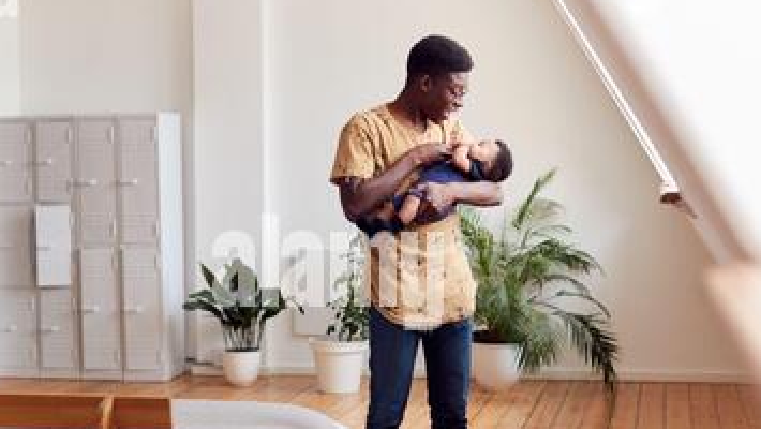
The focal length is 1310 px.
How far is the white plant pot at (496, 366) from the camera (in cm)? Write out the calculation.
Edge pixels: (471, 368), (521, 368)
Actual size ≈ 27.4 cm
Size in pixels = 521 - 471 = 50 px
Depth = focal length * actual size / size in pixels = 1310 * 27.4 / 50 = 717.9 cm
